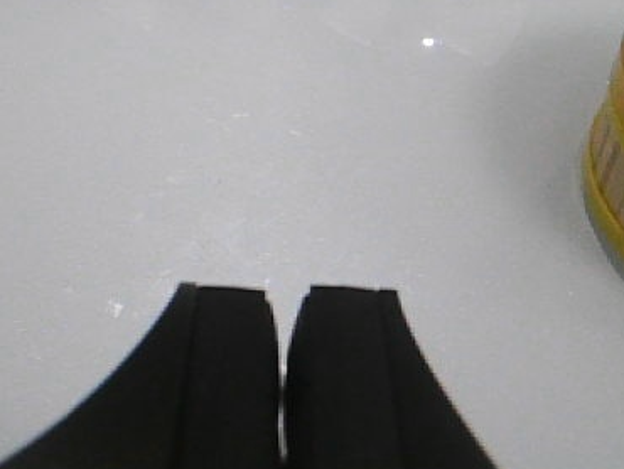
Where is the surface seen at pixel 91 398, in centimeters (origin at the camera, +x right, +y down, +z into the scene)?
(-2.3, 1.7, 8.7)

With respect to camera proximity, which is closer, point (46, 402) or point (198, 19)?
point (46, 402)

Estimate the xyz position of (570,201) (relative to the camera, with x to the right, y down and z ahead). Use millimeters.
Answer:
(141, -18, 458)

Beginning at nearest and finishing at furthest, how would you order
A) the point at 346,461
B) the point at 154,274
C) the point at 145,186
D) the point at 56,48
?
the point at 346,461
the point at 154,274
the point at 145,186
the point at 56,48

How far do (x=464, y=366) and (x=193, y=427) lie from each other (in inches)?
12.56

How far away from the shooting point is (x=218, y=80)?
1.706 ft

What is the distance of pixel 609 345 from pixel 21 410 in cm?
27.0

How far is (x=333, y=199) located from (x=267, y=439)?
0.37 metres

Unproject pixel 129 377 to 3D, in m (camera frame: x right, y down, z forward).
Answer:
(-0.020, 0.015, 0.090)

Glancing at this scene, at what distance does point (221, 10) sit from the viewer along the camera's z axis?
0.57 meters

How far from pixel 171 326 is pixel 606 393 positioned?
1.058 feet

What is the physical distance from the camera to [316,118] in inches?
19.61

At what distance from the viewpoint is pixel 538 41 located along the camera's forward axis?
55.1 cm

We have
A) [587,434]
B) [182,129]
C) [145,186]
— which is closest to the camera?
[587,434]

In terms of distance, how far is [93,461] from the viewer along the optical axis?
7.6 centimetres

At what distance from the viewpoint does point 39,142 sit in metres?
0.48

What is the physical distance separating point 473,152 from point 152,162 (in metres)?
0.19

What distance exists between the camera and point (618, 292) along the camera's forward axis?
41.8cm

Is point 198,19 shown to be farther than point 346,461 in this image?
Yes

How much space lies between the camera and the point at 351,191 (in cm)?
46.0

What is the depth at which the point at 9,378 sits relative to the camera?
38.2cm

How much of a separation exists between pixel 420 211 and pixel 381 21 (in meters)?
0.18

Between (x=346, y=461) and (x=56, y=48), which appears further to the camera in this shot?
(x=56, y=48)
